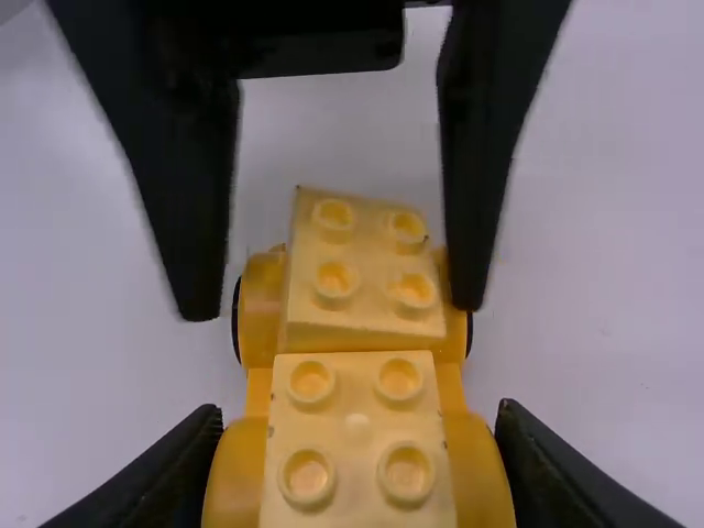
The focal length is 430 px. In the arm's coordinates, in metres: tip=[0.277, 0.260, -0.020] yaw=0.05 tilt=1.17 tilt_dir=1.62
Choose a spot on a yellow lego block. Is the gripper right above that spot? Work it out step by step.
Yellow lego block: at (358, 444)
Going straight down, the gripper lands at: (356, 427)
Gap right in the image ≈ -0.001 m
Gap up in the image ≈ -0.011 m
Image right, in the arm's axes = (cos(yaw), sin(yaw)) = (cos(0.05), sin(0.05)) = (0.999, 0.050)
Image up, in the arm's axes = (-sin(yaw), cos(yaw)) = (-0.050, 0.999)
Move = gap right * image right + gap up * image up = -0.001 * (0.999, 0.050) + (-0.011) * (-0.050, 0.999) = (0.000, -0.011) m
Goal = tip + move = (0.277, 0.260) + (0.000, -0.011) = (0.277, 0.249) m
Distance to move = sqrt(0.000^2 + (-0.011)^2) = 0.011 m
Lined up (within 0.02 m)? 0.011 < 0.02, so yes
